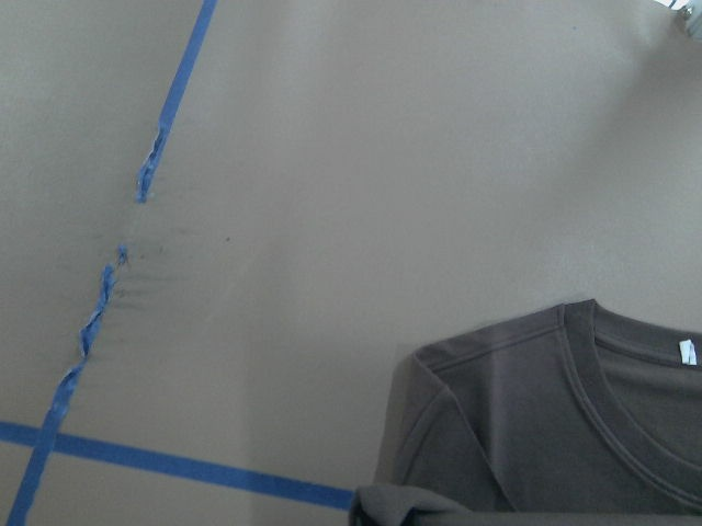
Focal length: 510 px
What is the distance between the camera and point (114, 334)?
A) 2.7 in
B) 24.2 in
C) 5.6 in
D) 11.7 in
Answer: D
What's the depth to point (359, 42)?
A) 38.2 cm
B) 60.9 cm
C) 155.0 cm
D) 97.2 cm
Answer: A
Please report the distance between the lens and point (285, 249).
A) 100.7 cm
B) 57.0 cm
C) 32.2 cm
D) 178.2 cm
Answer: C
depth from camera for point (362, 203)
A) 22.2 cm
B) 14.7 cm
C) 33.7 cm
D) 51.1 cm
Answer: C
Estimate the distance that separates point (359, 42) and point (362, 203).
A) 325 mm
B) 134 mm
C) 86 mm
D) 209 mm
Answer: B
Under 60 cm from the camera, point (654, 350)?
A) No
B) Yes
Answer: B
